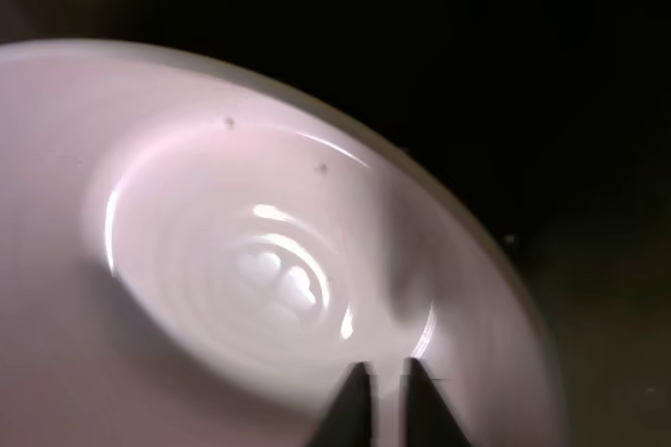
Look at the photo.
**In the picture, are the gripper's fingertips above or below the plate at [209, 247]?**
below

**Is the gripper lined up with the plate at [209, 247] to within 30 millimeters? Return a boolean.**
false

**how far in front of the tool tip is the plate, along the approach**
31 millimeters

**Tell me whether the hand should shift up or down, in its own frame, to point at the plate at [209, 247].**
up

